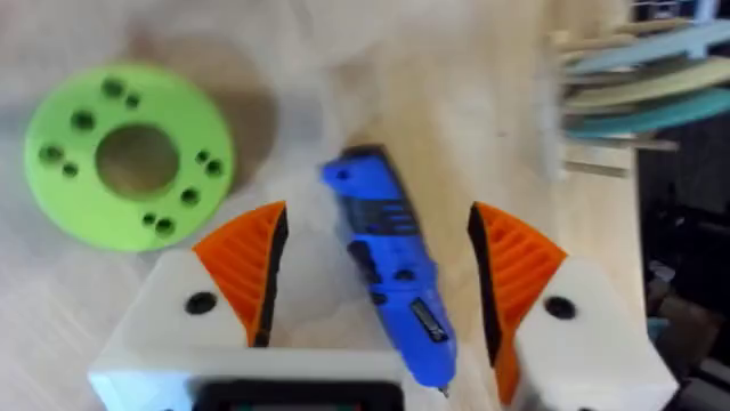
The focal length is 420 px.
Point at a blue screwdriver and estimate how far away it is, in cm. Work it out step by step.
Pixel: (386, 268)
Edges: (368, 283), (429, 258)
Span in the image = √((429 - 368)² + (283 - 258)²) = 66 px
Actual span ≈ 4.6 cm
Depth = focal length · actual span / span in the image = 420 · 4.6 / 66 = 29.3 cm
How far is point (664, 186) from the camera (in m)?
2.535
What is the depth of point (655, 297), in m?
2.161
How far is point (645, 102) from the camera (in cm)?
30.6
